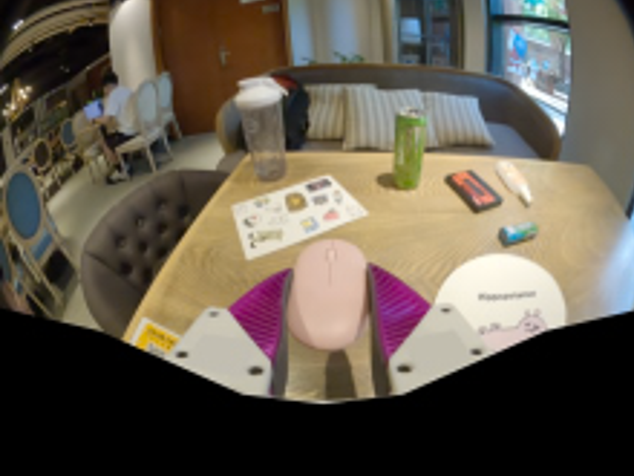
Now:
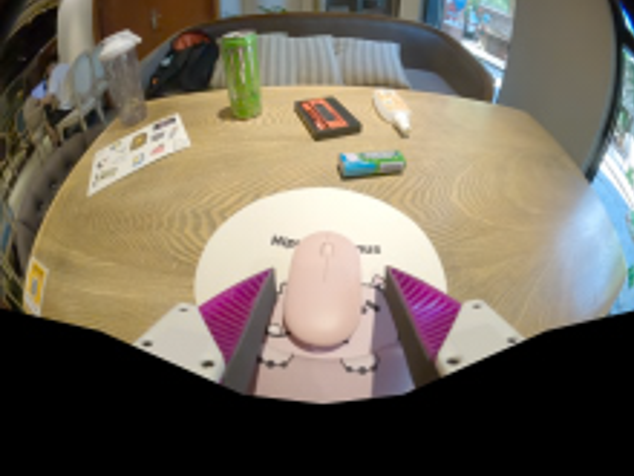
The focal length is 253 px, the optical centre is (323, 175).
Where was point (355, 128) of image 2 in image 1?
[499, 201]
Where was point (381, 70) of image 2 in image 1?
[469, 128]
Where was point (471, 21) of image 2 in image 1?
[532, 69]
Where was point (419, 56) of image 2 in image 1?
[496, 110]
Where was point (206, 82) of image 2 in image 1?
[304, 131]
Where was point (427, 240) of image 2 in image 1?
[555, 283]
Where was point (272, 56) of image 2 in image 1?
[369, 109]
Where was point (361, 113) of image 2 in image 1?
[495, 187]
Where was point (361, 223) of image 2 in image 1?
[523, 277]
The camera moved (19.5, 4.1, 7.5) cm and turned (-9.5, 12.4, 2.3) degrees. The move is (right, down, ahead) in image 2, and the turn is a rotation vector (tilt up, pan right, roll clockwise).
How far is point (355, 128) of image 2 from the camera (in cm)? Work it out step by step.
In image 1: (499, 201)
Lens distortion: too large to triangulate
Depth ≈ 38.3 cm
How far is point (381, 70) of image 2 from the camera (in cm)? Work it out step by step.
In image 1: (469, 128)
Lens distortion: too large to triangulate
Depth ≈ 107.6 cm
